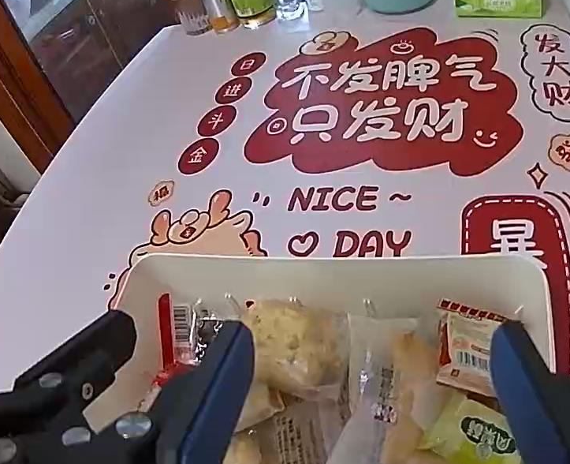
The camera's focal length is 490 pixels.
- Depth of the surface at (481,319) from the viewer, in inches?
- Approximately 12.0 in.
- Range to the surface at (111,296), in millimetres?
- Approximately 493 mm.
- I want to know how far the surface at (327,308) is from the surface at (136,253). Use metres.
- Somewhere around 0.250 m.
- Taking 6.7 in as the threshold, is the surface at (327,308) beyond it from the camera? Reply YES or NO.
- YES
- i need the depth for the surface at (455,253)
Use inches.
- It's roughly 15.5 in from the lens.
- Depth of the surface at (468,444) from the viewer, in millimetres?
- 235 mm, roughly.
